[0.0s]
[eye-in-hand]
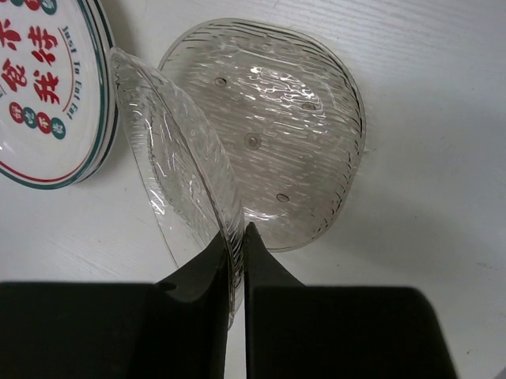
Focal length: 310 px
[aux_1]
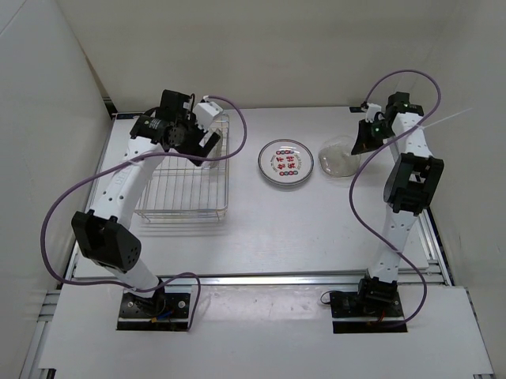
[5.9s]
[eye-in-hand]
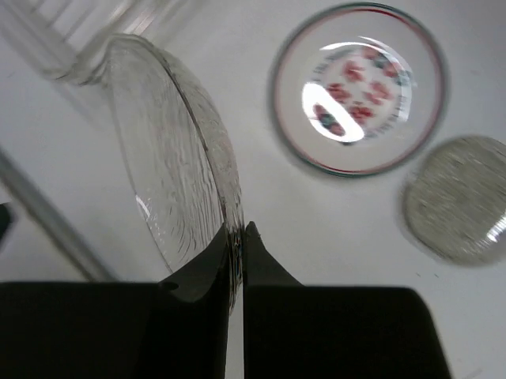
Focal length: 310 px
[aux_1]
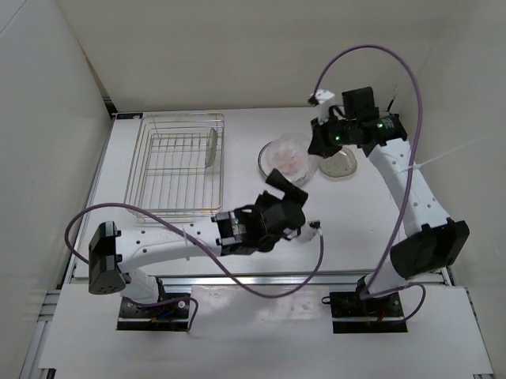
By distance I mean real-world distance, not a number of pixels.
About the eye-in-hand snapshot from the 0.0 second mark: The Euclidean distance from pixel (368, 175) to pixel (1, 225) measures 43.1 centimeters.
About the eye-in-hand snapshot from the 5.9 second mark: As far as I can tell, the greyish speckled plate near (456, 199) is 37.7 centimeters from the camera.
